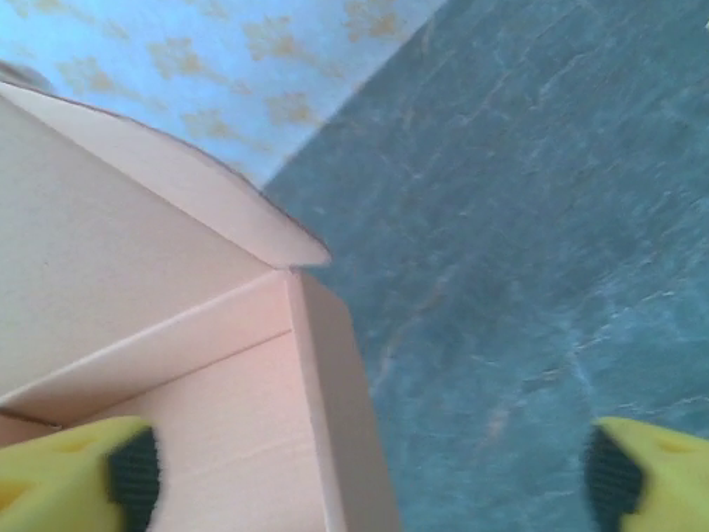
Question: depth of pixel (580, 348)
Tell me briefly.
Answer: The distance between the lens and pixel (580, 348) is 28.9 cm.

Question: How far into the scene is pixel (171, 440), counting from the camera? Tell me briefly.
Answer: The camera's distance to pixel (171, 440) comes out to 21.5 cm.

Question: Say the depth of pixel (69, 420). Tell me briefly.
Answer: Pixel (69, 420) appears at a camera distance of 23.8 cm.

